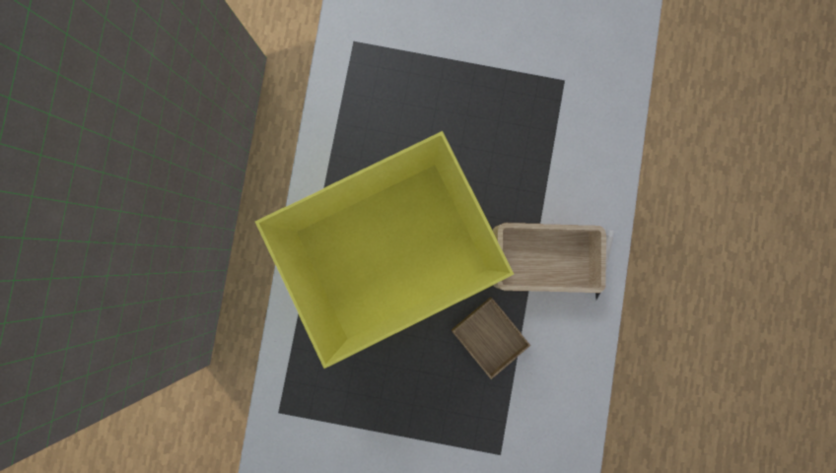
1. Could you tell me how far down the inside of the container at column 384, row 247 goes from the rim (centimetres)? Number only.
15.1
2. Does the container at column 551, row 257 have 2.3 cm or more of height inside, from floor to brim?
Yes
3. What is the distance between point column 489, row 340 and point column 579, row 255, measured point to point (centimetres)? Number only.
18.1
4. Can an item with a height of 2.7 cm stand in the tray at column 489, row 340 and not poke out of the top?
No
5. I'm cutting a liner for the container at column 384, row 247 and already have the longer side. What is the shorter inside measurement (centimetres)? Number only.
17.4
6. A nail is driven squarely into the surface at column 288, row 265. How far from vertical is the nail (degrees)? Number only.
90
